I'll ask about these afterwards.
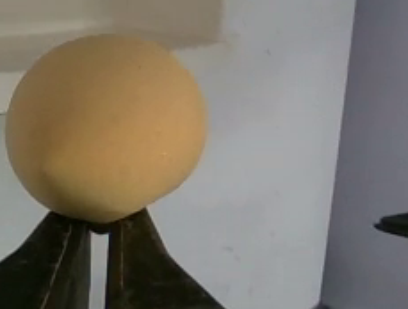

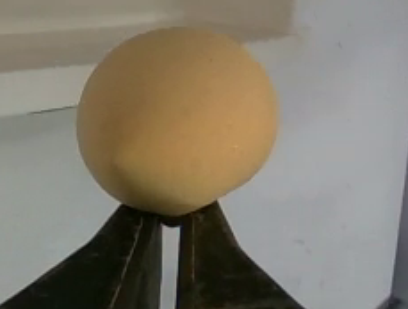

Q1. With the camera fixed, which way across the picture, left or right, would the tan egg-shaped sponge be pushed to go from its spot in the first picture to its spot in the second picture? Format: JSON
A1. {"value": "right"}

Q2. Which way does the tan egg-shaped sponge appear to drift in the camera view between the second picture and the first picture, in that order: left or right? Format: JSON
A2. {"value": "left"}

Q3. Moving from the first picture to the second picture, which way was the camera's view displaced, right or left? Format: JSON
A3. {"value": "left"}

